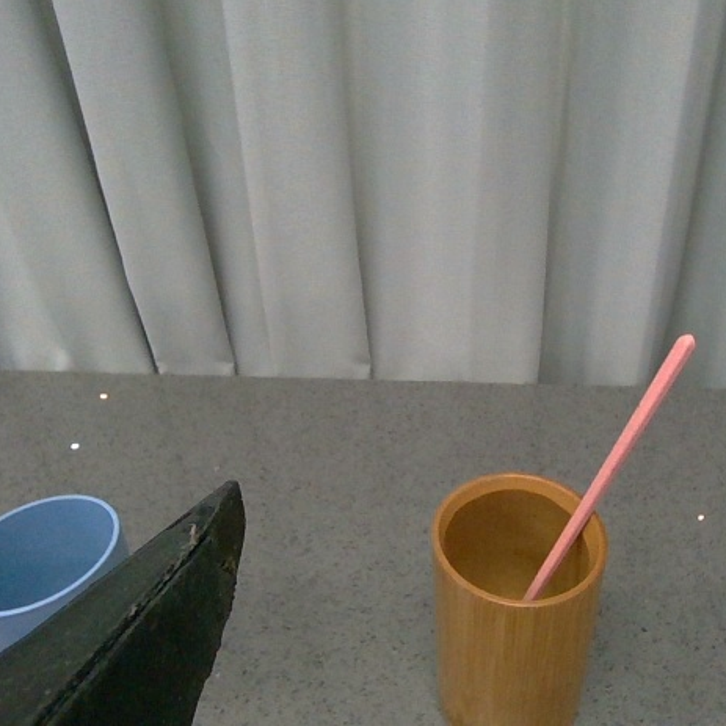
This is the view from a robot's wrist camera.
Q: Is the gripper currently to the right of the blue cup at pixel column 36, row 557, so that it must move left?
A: Yes
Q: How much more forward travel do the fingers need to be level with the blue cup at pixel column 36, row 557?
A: 17.3 cm
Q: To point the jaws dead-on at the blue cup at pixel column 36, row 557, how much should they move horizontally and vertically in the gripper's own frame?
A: 23.8 cm to the left, 20.8 cm down
